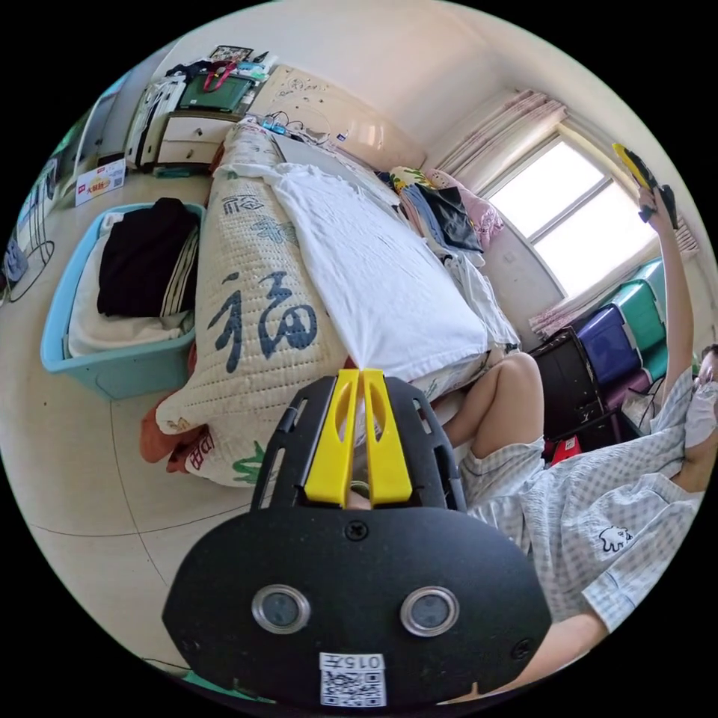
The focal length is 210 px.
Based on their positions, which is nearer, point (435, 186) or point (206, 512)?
point (206, 512)

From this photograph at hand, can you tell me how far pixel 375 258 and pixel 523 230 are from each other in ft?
7.29

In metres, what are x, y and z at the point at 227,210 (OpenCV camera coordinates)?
(-0.202, -0.232, 0.222)

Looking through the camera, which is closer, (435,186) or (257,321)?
(257,321)

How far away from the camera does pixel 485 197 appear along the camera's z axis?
1.59 m

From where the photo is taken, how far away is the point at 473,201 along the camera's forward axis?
3.865 ft

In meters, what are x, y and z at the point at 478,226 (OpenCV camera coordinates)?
(0.904, -1.088, 1.275)

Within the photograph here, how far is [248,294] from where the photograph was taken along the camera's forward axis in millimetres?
171

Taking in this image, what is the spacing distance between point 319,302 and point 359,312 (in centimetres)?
4.5

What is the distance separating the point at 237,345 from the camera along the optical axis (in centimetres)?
15.2

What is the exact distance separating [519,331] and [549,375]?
668mm

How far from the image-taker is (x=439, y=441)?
2.98 inches

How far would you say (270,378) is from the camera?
0.15 metres

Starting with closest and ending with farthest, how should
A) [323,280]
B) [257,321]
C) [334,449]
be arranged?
[334,449] → [257,321] → [323,280]

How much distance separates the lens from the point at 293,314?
176 mm

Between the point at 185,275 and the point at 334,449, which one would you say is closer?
the point at 334,449

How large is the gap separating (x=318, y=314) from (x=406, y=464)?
156 mm

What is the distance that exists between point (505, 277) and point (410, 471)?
208.6 centimetres

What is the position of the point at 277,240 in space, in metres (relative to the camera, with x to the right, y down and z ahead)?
(-0.103, -0.153, 0.217)

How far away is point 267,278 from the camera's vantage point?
0.599ft

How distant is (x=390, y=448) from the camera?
2.94 inches

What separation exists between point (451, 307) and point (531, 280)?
1677mm

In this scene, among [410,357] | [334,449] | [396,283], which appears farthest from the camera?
[396,283]
